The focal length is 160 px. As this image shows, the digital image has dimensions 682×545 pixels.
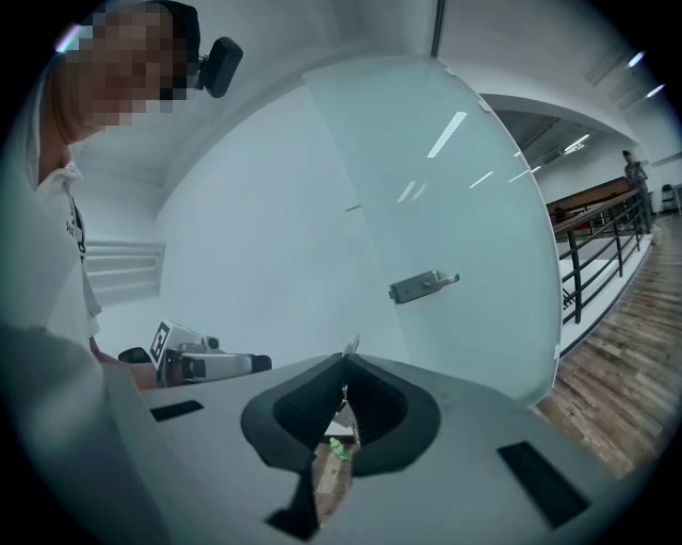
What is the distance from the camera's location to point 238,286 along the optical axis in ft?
2.441

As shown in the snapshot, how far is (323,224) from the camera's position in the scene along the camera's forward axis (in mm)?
607

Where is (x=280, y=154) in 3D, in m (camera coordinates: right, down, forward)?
(-0.324, -0.612, 0.681)

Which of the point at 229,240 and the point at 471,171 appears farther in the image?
the point at 229,240

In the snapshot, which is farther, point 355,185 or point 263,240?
point 263,240

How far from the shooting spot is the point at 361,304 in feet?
1.895

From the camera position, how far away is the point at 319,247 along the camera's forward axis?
2.012 feet

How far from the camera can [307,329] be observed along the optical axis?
64.3 cm

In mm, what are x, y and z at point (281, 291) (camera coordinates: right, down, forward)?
(-265, 73, 657)

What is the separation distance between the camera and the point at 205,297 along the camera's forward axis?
32.71 inches

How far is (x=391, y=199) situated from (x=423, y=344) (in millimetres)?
530

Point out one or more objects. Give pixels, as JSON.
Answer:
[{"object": "key", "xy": [352, 344]}]

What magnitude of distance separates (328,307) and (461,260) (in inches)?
20.29

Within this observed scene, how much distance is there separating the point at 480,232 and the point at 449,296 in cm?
26.5

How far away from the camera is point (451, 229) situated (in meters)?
0.489

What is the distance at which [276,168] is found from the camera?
26.89 inches

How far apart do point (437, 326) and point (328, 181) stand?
69.4 centimetres
